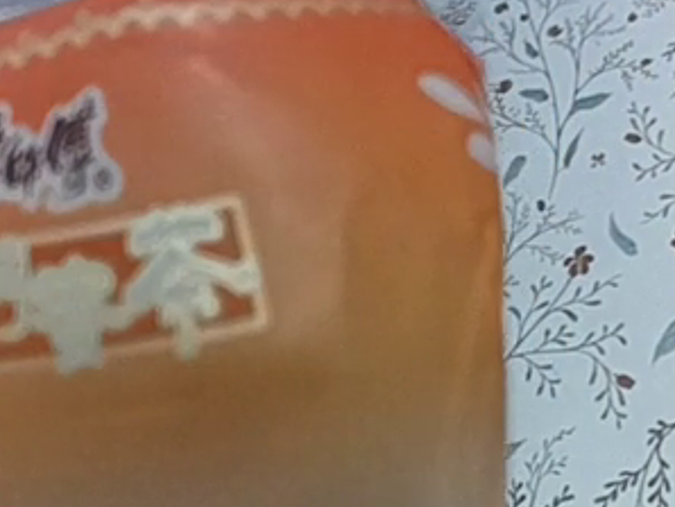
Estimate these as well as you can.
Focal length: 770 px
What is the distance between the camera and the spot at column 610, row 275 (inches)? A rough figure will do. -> 16 inches
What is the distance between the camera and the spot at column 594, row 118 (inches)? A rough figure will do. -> 18 inches
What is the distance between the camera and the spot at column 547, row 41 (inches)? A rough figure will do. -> 20 inches
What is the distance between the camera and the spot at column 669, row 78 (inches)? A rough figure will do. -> 17 inches
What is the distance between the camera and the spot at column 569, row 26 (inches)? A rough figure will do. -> 20 inches
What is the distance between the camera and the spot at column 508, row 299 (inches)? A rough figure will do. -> 17 inches
